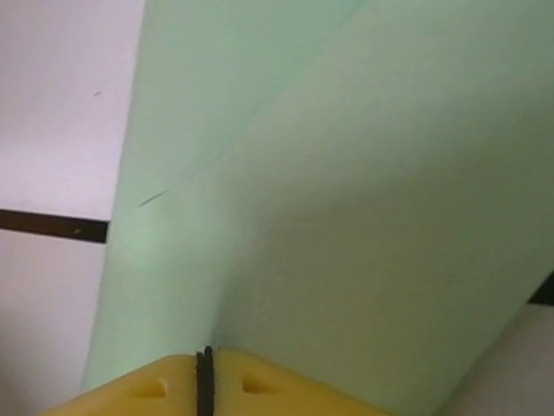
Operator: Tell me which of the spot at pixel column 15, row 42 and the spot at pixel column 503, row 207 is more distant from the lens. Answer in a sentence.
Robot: The spot at pixel column 15, row 42 is further.
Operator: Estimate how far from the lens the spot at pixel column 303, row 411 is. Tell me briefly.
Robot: About 76 millimeters.
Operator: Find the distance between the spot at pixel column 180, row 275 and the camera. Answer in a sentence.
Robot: Its depth is about 98 millimeters.
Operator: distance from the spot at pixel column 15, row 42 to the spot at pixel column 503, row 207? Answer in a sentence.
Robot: I'd say 88 millimeters.
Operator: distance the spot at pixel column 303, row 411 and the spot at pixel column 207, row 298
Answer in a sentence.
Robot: They're about 26 millimeters apart.
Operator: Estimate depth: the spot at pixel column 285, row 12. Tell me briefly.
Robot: Roughly 87 millimeters.
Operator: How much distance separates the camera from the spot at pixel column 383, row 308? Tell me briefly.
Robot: About 83 millimeters.
